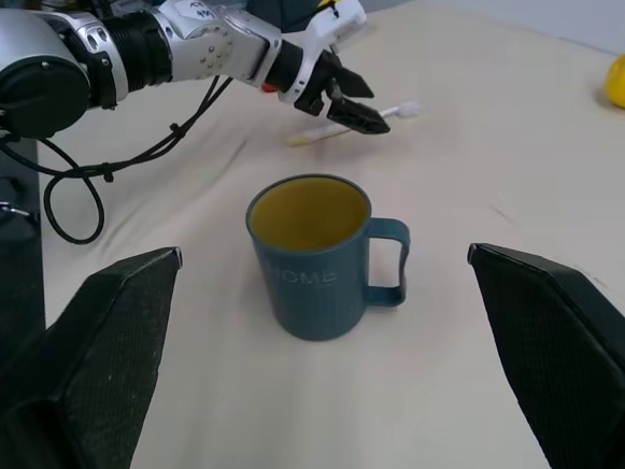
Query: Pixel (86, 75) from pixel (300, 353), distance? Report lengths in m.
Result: 0.251 m
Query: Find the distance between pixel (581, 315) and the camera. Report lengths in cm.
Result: 6.6 cm
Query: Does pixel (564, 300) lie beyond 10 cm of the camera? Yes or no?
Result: no
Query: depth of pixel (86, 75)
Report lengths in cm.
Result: 29.7 cm
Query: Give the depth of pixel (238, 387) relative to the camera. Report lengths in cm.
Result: 28.5 cm
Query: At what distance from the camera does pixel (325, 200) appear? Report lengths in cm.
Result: 28.9 cm
